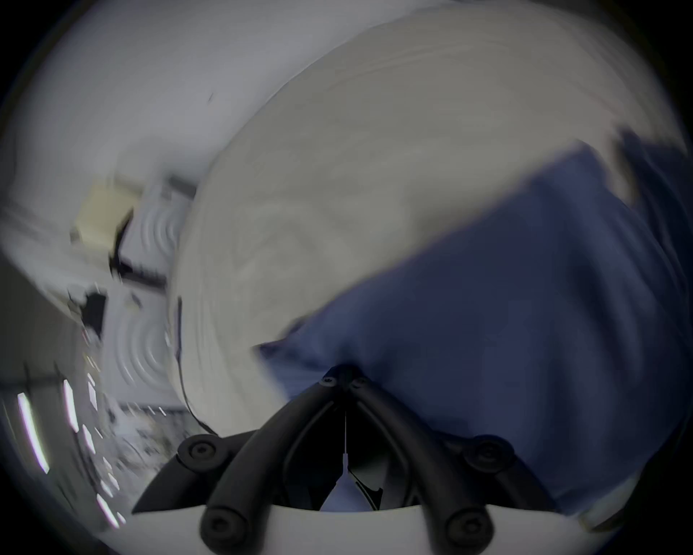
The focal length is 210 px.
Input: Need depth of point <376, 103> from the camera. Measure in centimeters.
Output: 12.3
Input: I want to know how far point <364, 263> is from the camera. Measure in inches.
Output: 4.5
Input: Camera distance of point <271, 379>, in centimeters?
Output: 15.5
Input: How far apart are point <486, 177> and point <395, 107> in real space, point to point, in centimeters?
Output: 8.8
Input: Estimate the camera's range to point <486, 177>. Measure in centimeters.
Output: 7.6
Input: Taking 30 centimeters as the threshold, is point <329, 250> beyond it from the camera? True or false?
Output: false
